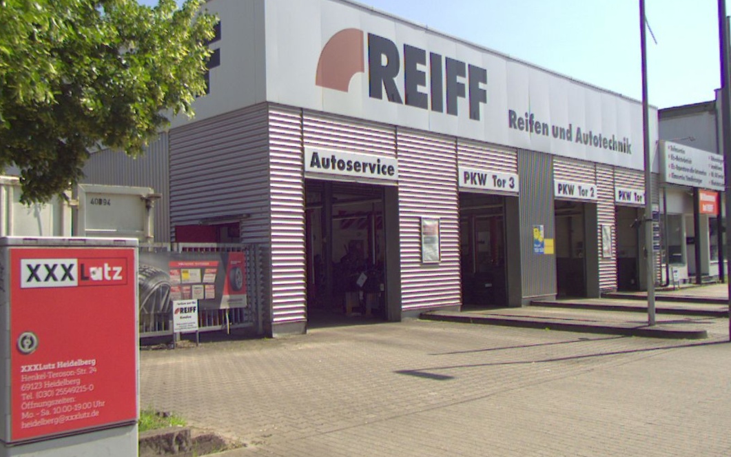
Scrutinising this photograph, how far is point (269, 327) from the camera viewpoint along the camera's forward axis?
12.7 m

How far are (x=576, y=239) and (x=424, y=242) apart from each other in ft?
50.7

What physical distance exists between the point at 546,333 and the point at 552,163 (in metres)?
9.20

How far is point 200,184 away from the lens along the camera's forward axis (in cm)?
1418

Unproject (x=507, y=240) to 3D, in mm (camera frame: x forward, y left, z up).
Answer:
(20180, -3886, -326)

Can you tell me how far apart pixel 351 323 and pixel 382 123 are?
4.26m

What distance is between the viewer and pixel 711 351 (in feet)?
35.9

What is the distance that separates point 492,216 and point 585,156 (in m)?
5.29

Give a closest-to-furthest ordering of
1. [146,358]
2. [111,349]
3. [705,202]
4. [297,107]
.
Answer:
[146,358], [111,349], [297,107], [705,202]

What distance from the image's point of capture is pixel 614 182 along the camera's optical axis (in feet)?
81.2

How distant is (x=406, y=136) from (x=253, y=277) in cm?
528

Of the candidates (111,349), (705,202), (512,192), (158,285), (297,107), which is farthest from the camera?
(705,202)

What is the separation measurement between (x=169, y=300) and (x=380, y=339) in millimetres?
3725

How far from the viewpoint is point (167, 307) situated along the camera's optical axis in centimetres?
1102

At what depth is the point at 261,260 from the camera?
12855mm

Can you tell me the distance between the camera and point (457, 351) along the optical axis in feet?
35.0

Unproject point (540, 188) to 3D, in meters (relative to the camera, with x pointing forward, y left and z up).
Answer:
(20.75, -4.88, 1.08)

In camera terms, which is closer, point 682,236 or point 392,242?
point 392,242

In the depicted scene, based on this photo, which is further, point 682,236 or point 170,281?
point 682,236

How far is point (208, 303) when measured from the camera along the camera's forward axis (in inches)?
462

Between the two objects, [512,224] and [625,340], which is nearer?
[625,340]

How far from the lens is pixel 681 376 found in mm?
8738

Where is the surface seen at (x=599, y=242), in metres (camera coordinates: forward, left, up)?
(23.80, -7.42, -0.46)
